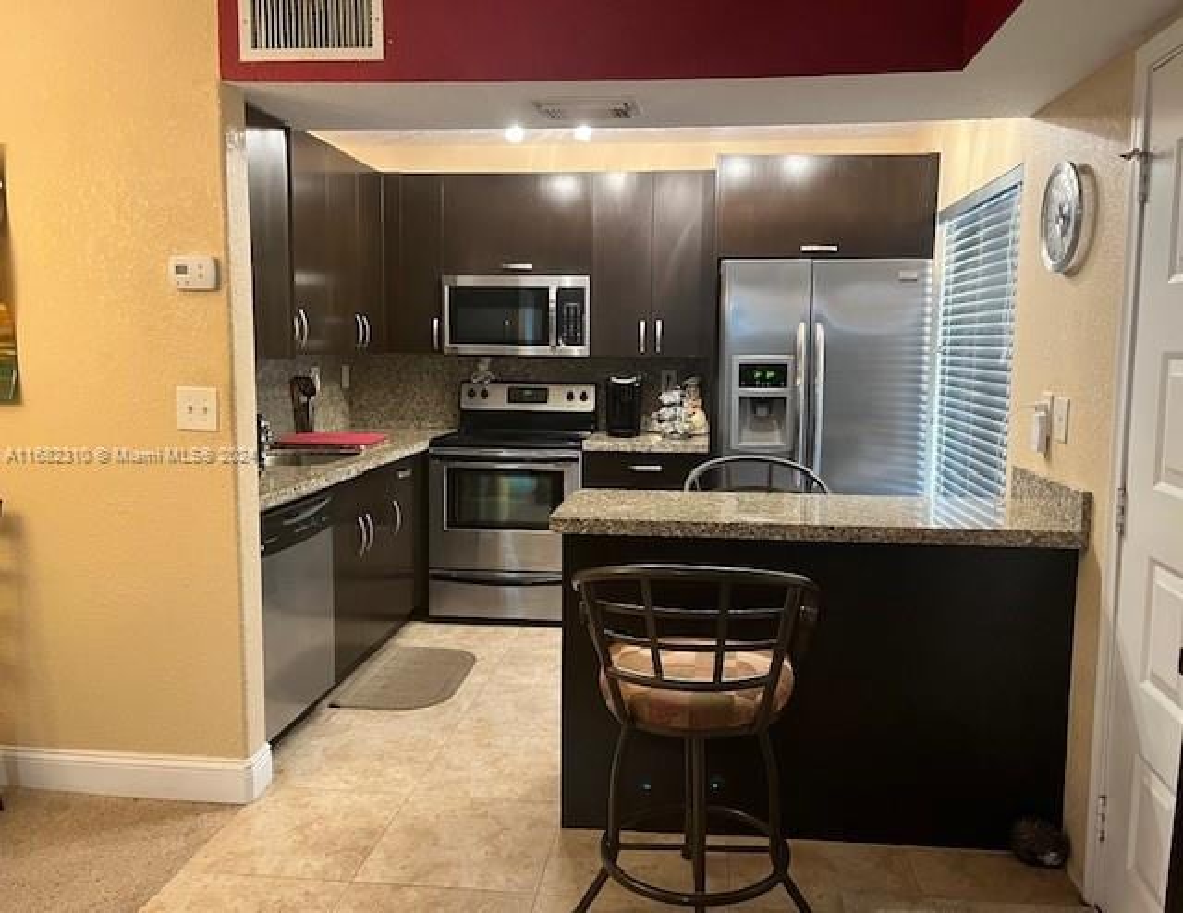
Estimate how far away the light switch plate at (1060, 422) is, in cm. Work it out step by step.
Edge pixels: (1061, 396), (1058, 444)
Real span ≈ 12.4 cm
Span in pixels = √((1061 - 1058)² + (444 - 396)²) = 48 px
Focal length ≈ 950 px
Depth = focal length × real span / span in pixels = 950 × 12.4 / 48 = 245.4 cm
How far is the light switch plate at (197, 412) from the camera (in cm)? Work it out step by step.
Edge pixels: (197, 386), (197, 432)
Real span ≈ 13.0 cm
Span in pixels = 432 - 386 = 46 px
Depth = focal length × real span / span in pixels = 950 × 13.0 / 46 = 268.5 cm
